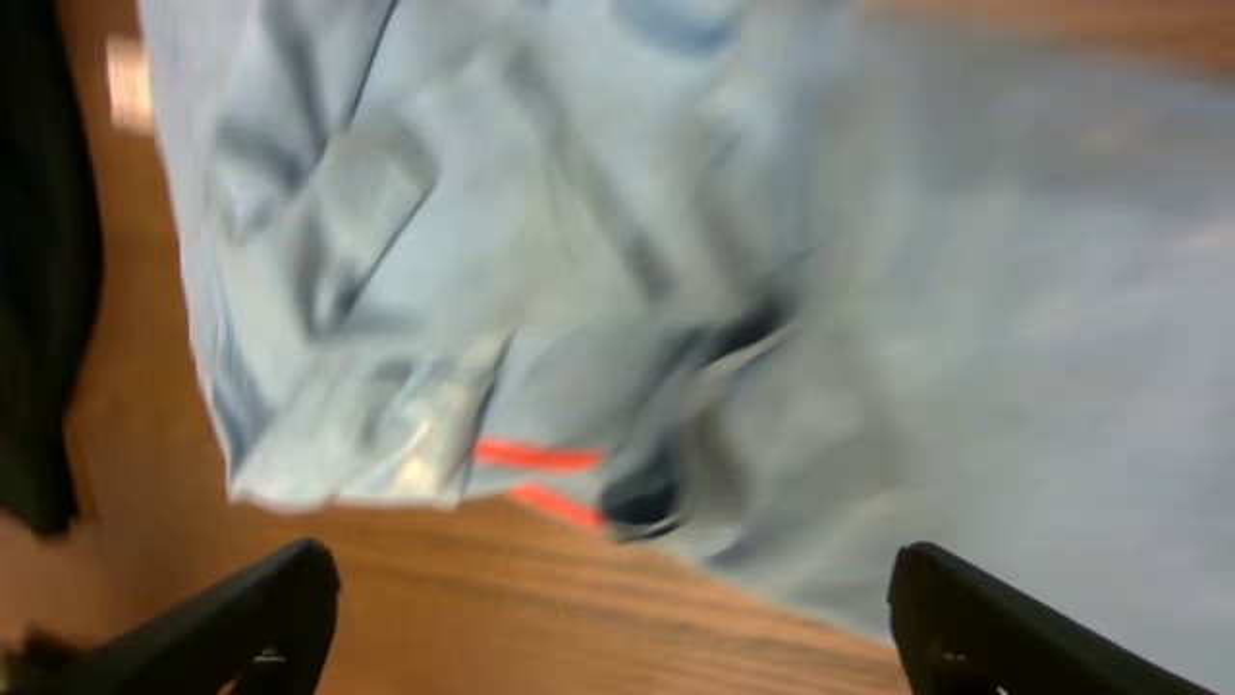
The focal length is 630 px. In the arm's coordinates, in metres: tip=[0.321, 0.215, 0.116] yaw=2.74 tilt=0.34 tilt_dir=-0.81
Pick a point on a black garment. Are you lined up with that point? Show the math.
Black garment: pixel (49, 211)
Where the gripper would land: (727, 349)
Gap right in the image ~ -0.314 m
Gap up in the image ~ 0.035 m
Image right, in the arm's axes = (cos(yaw), sin(yaw)) = (cos(2.74), sin(2.74)) = (-0.920, 0.391)
Image up, in the arm's axes = (-sin(yaw), cos(yaw)) = (-0.391, -0.920)
Move = gap right * image right + gap up * image up = -0.314 * (-0.920, 0.391) + 0.035 * (-0.391, -0.920) = (0.275, -0.155) m
Target = tip + move = (0.321, 0.215) + (0.275, -0.155) = (0.596, 0.060) m
Length of the move = sqrt(0.275**2 + (-0.155)**2) = 0.316 m
Lined up (within 0.02 m)? 0.316 >= 0.02, so no
